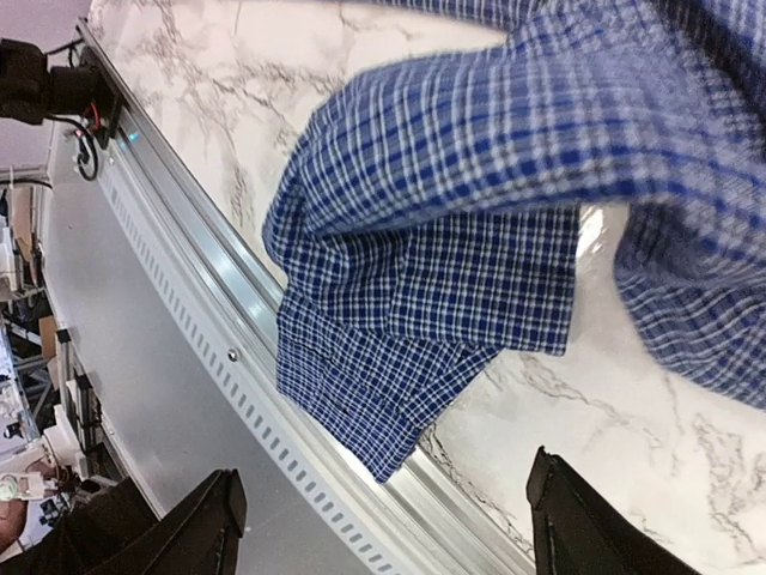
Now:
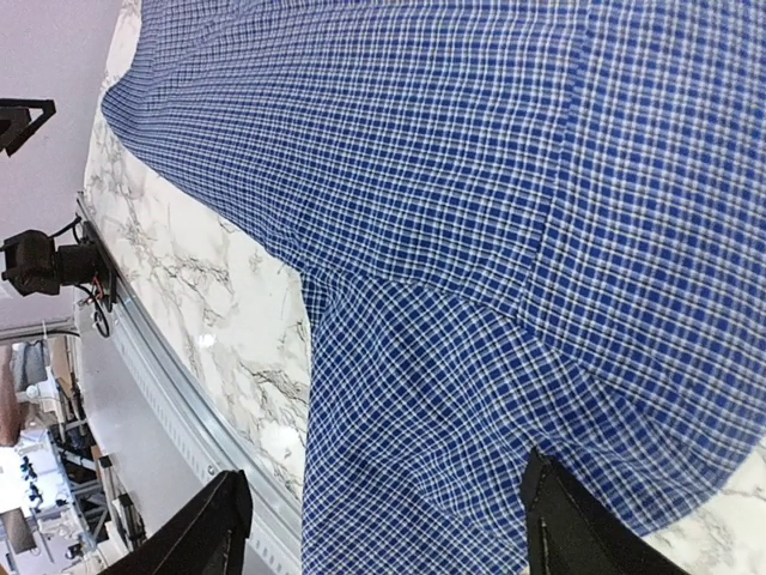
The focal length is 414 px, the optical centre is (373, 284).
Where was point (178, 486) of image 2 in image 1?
[166, 372]
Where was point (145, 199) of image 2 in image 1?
[196, 1]
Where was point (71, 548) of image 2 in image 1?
[9, 426]
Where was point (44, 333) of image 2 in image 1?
[11, 182]
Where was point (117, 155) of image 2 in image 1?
out of view
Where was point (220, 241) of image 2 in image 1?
[337, 41]
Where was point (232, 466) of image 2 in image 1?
[272, 352]
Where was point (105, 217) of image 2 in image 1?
[119, 35]
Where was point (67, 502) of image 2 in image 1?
[9, 378]
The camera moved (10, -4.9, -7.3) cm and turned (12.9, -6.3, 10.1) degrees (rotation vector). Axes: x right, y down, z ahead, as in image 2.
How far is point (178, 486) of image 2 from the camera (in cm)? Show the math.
Match in image 1: (166, 372)
Lens distortion: too large to triangulate
Depth by eye ≈ 43.4 cm
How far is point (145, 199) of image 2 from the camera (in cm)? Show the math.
Match in image 1: (196, 1)
Lens distortion: too large to triangulate
Depth by eye ≈ 39.5 cm
